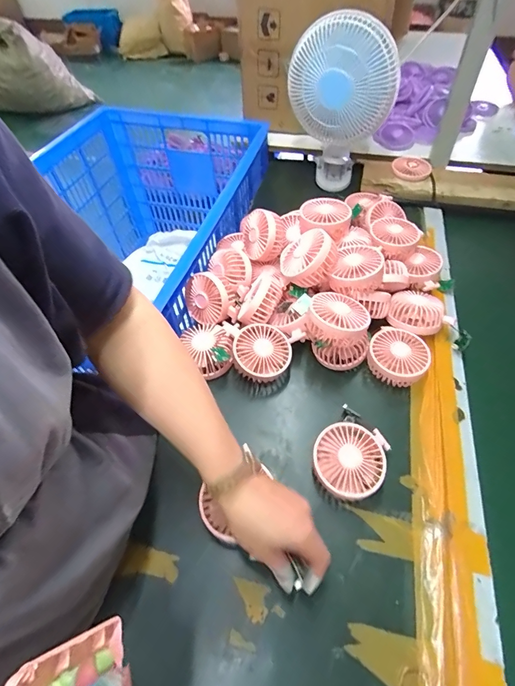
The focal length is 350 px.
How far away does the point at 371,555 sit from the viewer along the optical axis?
417 mm

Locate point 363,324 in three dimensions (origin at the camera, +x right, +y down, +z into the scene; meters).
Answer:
(0.147, -0.026, 0.479)

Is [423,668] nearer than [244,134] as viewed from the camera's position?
Yes

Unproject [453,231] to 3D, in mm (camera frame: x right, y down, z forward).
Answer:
(457, -261, 786)

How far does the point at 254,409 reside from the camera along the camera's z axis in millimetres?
521

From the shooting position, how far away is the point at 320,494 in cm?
45.7

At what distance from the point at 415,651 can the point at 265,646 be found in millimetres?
151

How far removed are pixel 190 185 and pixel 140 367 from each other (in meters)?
0.856

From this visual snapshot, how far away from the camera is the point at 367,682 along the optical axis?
357 millimetres

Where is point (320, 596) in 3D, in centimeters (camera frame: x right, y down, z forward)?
(6.9, 27.5, 39.8)

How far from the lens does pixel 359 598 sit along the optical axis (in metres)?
0.395

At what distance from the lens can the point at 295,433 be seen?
19.93 inches

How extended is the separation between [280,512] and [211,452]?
0.291 feet

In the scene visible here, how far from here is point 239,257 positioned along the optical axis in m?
0.601

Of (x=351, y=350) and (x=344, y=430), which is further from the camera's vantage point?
(x=351, y=350)

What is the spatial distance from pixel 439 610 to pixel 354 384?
0.275m

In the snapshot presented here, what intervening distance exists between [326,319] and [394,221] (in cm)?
29.7

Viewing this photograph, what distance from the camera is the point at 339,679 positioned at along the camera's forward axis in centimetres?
36.0

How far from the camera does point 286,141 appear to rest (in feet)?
2.874

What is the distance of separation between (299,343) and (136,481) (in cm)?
31.1

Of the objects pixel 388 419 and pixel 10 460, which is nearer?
pixel 10 460

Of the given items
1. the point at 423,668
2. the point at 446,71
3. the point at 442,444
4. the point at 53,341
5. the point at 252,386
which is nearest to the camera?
the point at 53,341

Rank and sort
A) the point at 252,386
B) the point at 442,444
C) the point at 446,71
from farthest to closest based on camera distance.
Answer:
1. the point at 446,71
2. the point at 252,386
3. the point at 442,444
